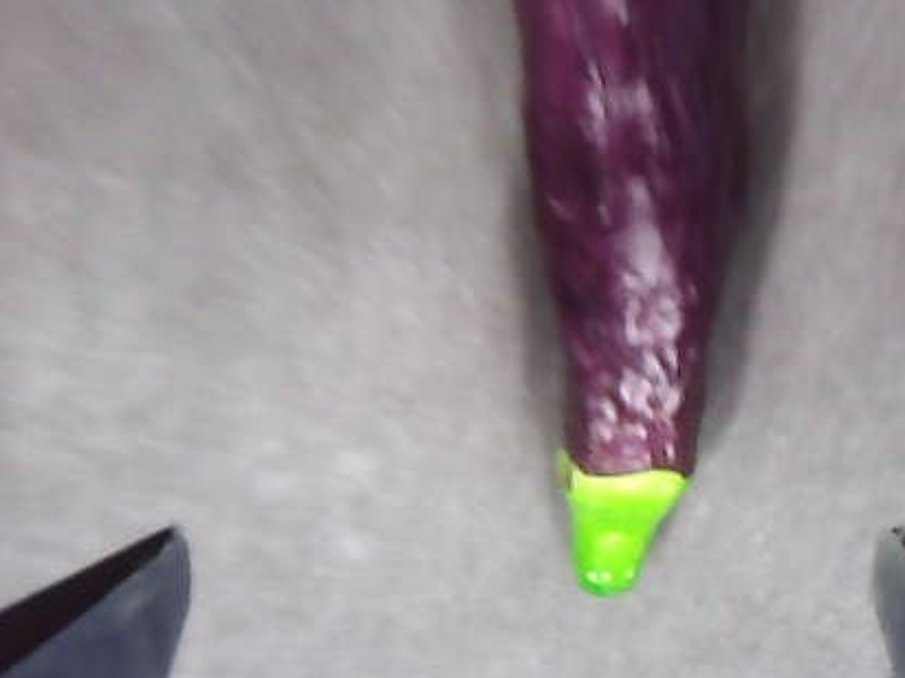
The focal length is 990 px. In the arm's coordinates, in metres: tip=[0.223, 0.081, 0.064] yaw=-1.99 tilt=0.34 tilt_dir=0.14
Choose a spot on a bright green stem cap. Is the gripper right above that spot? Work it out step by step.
Bright green stem cap: pixel (617, 509)
Spot straight below the gripper: (579, 499)
Error right in the image: about 0.006 m
Error up in the image: about -0.002 m
Image right, in the arm's axes = (cos(yaw), sin(yaw)) = (cos(-1.99), sin(-1.99)) = (-0.407, -0.913)
Image up, in the arm's axes = (-sin(yaw), cos(yaw)) = (0.913, -0.407)
Move = error right * image right + error up * image up = 0.006 * (-0.407, -0.913) + (-0.002) * (0.913, -0.407) = (-0.004, -0.005) m
Target = tip + move = (0.223, 0.081) + (-0.004, -0.005) = (0.219, 0.076) m
Length of the move = sqrt((-0.004)^2 + (-0.005)^2) = 0.006 m
Lined up (within 0.02 m)? 0.006 < 0.02, so yes
